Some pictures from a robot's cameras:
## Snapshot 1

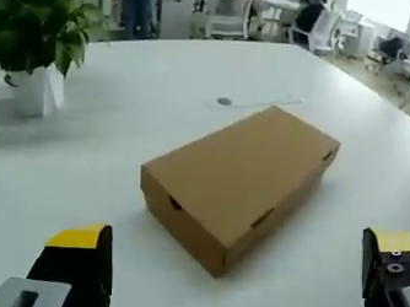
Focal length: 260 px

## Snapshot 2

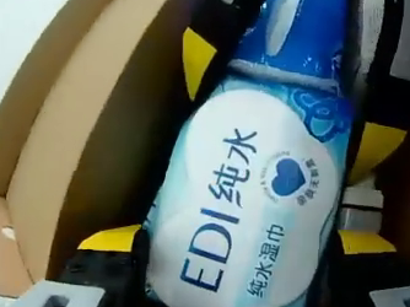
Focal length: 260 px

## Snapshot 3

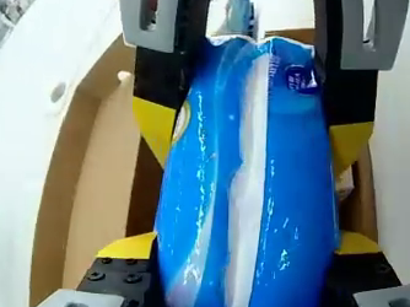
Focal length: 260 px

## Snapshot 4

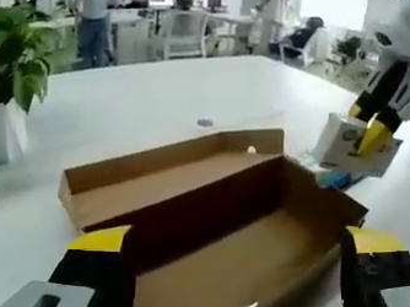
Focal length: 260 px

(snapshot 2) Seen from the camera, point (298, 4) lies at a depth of 134 mm.
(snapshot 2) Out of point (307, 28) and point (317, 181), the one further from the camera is point (307, 28).
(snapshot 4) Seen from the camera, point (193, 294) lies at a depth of 271 mm.
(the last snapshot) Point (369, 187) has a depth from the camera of 436 mm.
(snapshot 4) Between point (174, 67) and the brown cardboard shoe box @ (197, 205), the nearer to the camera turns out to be the brown cardboard shoe box @ (197, 205).
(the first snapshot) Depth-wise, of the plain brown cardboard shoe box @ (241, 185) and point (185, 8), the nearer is the plain brown cardboard shoe box @ (241, 185).
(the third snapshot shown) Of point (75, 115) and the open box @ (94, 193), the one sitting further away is point (75, 115).
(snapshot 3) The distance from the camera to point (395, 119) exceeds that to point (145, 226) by 31 mm.
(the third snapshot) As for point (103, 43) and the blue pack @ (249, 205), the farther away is point (103, 43).
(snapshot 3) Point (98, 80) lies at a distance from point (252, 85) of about 244 mm.
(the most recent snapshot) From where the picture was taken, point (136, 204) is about 280 mm away.
